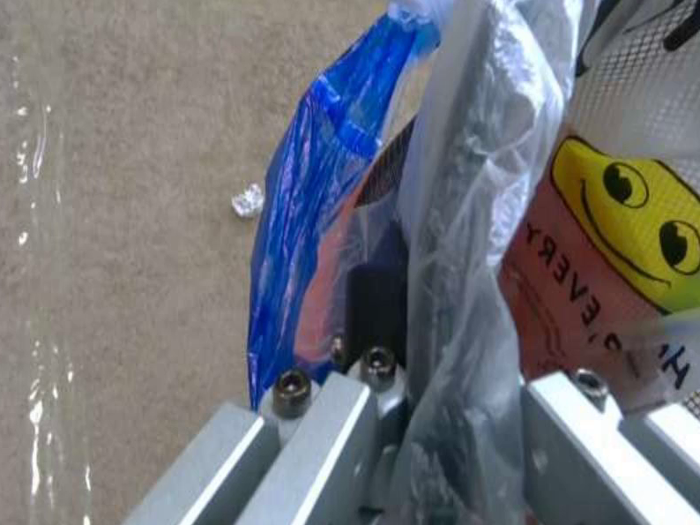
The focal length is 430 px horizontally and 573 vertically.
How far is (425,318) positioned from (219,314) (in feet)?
1.210

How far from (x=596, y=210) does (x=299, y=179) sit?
0.483 feet

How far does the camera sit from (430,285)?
9.7cm

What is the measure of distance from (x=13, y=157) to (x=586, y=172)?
47.4cm

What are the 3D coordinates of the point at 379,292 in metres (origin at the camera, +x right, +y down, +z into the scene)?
(0.008, 0.006, 0.114)

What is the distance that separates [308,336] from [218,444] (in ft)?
0.212

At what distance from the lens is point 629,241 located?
0.193 meters

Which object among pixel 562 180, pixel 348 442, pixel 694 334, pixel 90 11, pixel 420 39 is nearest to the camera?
pixel 348 442

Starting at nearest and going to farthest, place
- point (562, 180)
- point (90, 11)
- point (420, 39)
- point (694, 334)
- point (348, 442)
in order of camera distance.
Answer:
point (348, 442)
point (420, 39)
point (694, 334)
point (562, 180)
point (90, 11)

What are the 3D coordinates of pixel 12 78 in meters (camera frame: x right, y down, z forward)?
(-0.327, -0.134, 0.428)

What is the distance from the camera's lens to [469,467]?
0.284 feet

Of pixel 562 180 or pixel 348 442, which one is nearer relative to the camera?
pixel 348 442

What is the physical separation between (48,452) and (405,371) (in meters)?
0.370

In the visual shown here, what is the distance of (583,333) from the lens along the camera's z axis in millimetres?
218

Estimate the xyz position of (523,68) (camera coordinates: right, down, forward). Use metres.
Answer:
(0.035, -0.029, 0.084)

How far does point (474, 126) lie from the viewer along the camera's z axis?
8.8 centimetres

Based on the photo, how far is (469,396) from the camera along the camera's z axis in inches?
3.45

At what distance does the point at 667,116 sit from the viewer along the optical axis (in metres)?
0.155

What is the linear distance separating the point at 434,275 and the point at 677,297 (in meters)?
0.151

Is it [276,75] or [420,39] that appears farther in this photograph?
[276,75]

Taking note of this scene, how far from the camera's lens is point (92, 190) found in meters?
0.425

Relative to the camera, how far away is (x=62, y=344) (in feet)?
1.244

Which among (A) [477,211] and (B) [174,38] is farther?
(B) [174,38]
